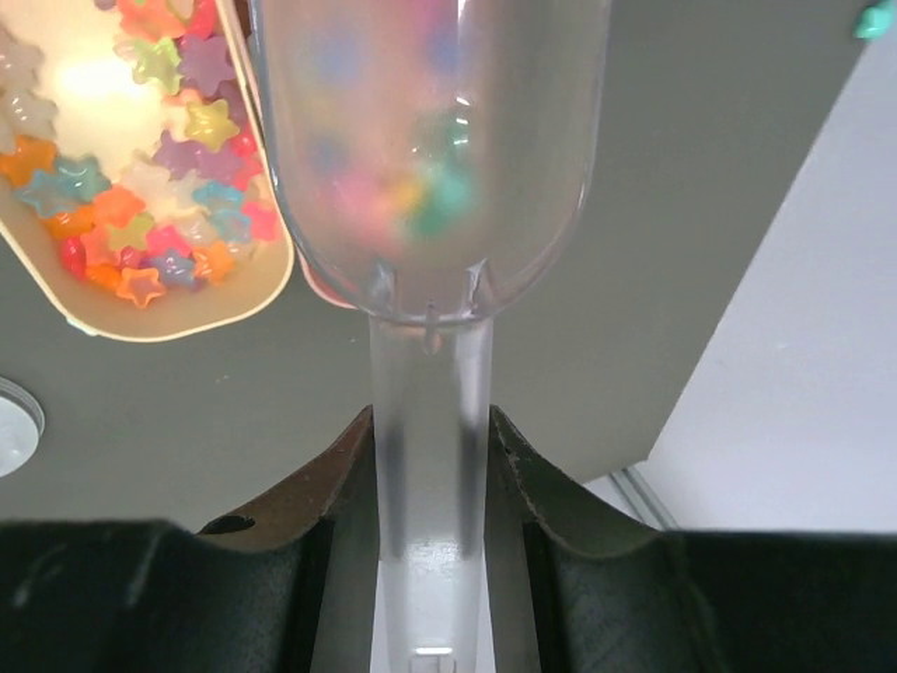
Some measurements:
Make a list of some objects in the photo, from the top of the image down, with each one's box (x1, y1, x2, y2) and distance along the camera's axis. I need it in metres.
colorful star bead: [178, 35, 235, 97]; 0.208 m
colorful star bead: [116, 38, 182, 95]; 0.208 m
colorful star bead: [0, 87, 57, 139]; 0.209 m
colorful star bead: [185, 100, 240, 153]; 0.225 m
colorful star bead: [0, 135, 56, 188]; 0.215 m
colorful star bead: [53, 156, 112, 203]; 0.231 m
colorful star bead: [14, 170, 78, 219]; 0.224 m
colorful star bead: [94, 185, 146, 229]; 0.243 m
colorful star bead: [242, 202, 279, 241]; 0.268 m
colorful star bead: [41, 203, 94, 240]; 0.238 m
colorful star bead: [108, 213, 154, 252]; 0.252 m
colorful star bead: [146, 224, 191, 257]; 0.258 m
colorful star bead: [80, 226, 119, 266]; 0.247 m
colorful star bead: [193, 241, 235, 285]; 0.274 m
colorful star bead: [149, 248, 196, 287]; 0.266 m
colorful star bead: [85, 264, 122, 293]; 0.253 m
colorful star bead: [116, 268, 167, 308]; 0.261 m
round silver lid: [0, 377, 45, 477]; 0.296 m

